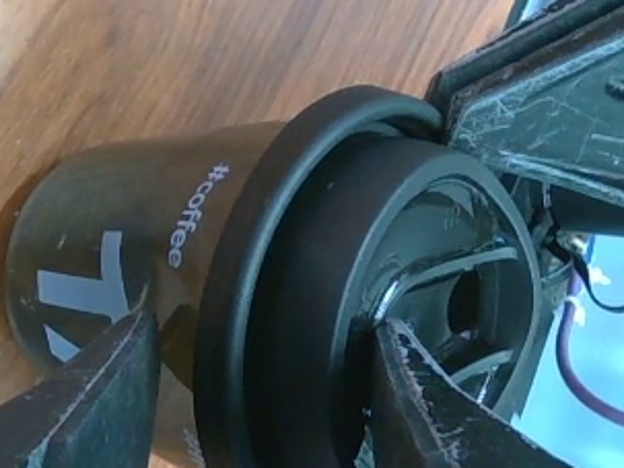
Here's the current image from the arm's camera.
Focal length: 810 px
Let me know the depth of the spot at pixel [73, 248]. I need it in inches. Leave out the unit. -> 6.7
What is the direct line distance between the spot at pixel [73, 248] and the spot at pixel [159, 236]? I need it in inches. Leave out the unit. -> 1.2
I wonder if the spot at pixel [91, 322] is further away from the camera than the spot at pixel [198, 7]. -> no
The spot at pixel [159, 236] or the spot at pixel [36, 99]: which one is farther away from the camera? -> spot at pixel [36, 99]
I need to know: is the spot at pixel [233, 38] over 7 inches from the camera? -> yes
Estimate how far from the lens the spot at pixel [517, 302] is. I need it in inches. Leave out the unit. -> 6.7
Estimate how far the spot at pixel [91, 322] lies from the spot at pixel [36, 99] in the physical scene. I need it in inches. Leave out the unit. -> 2.6
